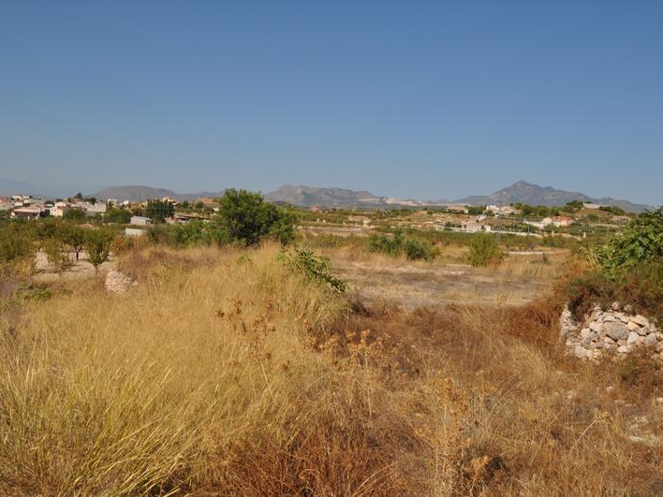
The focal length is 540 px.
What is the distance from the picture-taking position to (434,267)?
61.8ft

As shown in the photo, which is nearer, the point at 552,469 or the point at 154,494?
the point at 154,494

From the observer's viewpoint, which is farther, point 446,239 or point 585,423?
point 446,239

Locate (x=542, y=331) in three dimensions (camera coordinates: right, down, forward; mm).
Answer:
(3189, 1261, 8181)

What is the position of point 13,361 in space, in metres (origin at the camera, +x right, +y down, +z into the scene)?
(-2.29, 0.82, 3.79)

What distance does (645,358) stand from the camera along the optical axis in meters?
6.44

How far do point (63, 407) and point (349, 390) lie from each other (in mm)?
2284

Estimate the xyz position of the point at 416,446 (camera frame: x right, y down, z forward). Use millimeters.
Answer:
(615, 1446, 3914)

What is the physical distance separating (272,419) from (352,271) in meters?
12.9

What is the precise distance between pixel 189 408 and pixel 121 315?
8.23 feet

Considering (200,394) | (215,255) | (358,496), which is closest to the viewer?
(358,496)

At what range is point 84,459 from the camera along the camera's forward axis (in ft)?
8.71

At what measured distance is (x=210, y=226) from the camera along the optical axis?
1917 cm

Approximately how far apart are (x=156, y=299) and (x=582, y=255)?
8.33m

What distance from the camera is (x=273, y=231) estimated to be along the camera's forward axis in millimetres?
18126

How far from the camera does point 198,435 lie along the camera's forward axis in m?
3.18

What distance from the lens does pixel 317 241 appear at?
1076 inches

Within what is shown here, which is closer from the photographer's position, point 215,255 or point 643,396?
point 643,396

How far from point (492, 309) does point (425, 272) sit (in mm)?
7239

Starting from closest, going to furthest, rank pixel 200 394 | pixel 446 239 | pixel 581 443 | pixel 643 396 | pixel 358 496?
pixel 358 496
pixel 200 394
pixel 581 443
pixel 643 396
pixel 446 239

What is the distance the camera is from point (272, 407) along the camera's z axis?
3.74m

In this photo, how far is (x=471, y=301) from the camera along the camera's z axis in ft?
36.0

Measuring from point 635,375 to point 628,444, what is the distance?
206 cm
